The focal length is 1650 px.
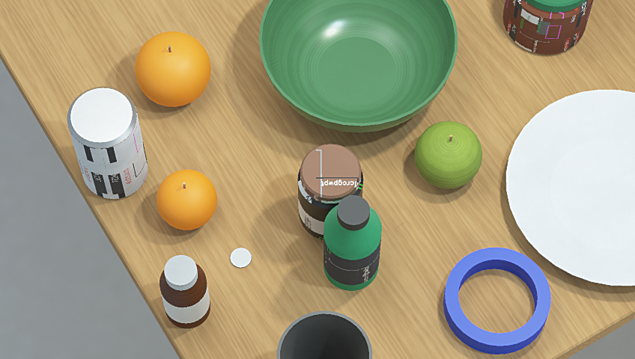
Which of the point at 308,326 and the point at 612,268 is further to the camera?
the point at 612,268

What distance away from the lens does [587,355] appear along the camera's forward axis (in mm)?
2563

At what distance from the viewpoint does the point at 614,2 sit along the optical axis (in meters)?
1.752

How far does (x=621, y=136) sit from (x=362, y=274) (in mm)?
315

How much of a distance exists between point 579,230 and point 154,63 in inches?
17.86

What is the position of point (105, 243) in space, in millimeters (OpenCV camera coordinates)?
(-341, 103, 2646)

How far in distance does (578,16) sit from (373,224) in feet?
1.072

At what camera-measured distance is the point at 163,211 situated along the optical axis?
1.603 metres

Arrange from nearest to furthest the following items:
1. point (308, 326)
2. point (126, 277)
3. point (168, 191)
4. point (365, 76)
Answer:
point (308, 326)
point (168, 191)
point (365, 76)
point (126, 277)

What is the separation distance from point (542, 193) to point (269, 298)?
0.961 feet

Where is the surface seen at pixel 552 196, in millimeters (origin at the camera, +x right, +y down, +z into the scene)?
(235, 17, 1649)

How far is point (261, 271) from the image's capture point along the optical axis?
161.8 cm

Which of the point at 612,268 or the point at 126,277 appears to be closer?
the point at 612,268

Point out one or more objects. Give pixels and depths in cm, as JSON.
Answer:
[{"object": "bottle", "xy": [352, 244], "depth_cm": 152.0}]

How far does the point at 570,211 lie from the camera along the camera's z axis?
1642 millimetres

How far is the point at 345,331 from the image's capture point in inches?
59.22

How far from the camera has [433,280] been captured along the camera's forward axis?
1.614m

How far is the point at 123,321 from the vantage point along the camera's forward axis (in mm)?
2588
